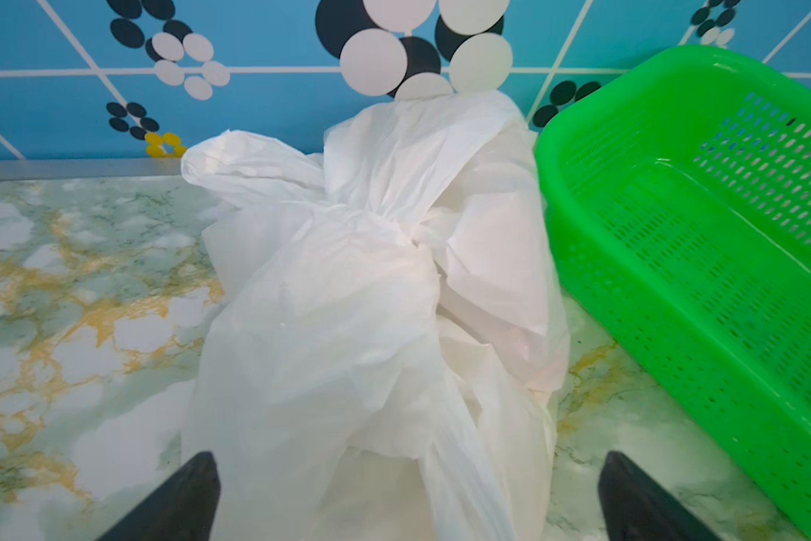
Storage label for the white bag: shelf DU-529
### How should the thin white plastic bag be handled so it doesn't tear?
Hold it gently by the gathered part at the top and avoid pulling sharply on the thin plastic.

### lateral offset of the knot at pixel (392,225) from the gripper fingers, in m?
left by 0.004

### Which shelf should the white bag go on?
The white bag should go on shelf DU-529.

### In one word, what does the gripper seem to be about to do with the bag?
Grasp

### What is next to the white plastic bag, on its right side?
A green plastic basket with holes is to the right of the bag.

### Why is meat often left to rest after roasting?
To help it keep its juices

